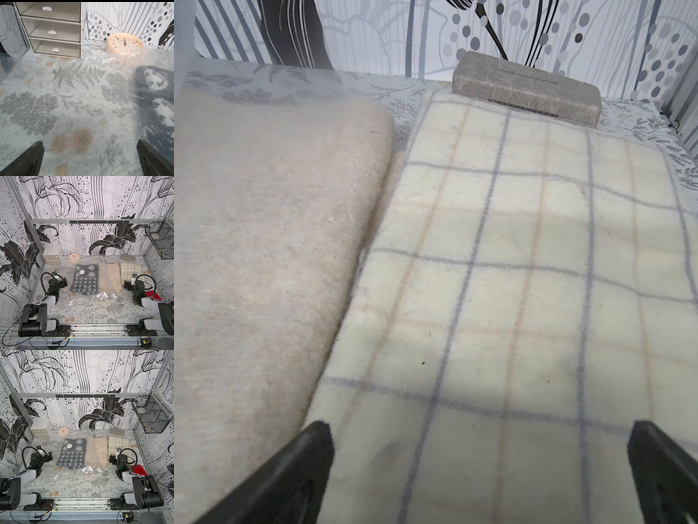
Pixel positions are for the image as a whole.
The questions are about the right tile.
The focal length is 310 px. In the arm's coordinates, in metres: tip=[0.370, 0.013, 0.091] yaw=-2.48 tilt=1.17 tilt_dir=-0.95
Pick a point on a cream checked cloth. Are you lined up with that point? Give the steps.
Cream checked cloth: at (521, 298)
Going straight down, the gripper lands at: (473, 458)
Offset right in the picture ≈ 0.022 m
Offset up in the picture ≈ 0.068 m
Picture right, in the arm's axes = (cos(yaw), sin(yaw)) = (cos(-2.48), sin(-2.48)) = (-0.789, -0.614)
Picture up, in the arm's axes = (-sin(yaw), cos(yaw)) = (0.614, -0.789)
Move = offset right * picture right + offset up * picture up = 0.022 * (-0.789, -0.614) + 0.068 * (0.614, -0.789) = (0.024, -0.067) m
Target = tip + move = (0.370, 0.013) + (0.024, -0.067) = (0.394, -0.054) m
Distance to move = sqrt(0.024^2 + (-0.067)^2) = 0.071 m
Lined up (within 0.02 m)? 0.071 >= 0.02, so no
